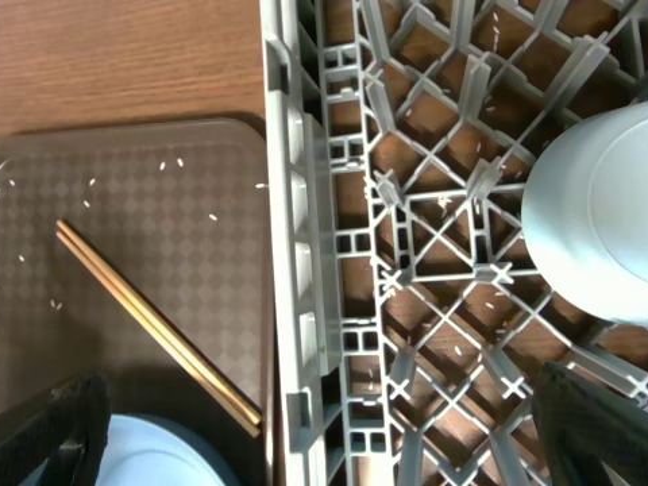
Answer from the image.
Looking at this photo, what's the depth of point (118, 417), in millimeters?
313 millimeters
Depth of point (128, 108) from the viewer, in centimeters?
37.4 centimeters
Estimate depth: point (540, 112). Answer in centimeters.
27.7 centimeters
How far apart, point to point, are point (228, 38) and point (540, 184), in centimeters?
26.7 centimeters
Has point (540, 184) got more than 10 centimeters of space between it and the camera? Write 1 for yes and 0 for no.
1
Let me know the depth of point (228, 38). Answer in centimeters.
35.5 centimeters
